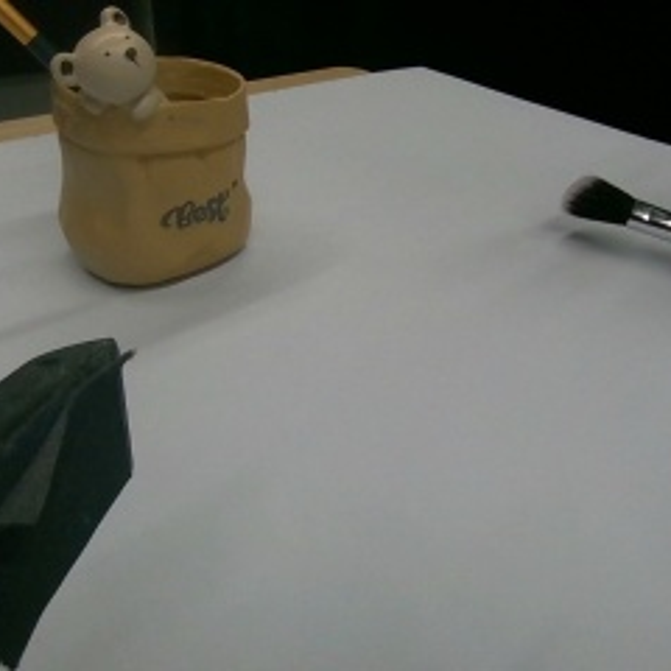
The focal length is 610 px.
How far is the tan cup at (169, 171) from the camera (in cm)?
24.9
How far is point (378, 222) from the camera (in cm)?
33.6
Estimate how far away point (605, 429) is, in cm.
21.9
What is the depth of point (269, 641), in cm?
14.8
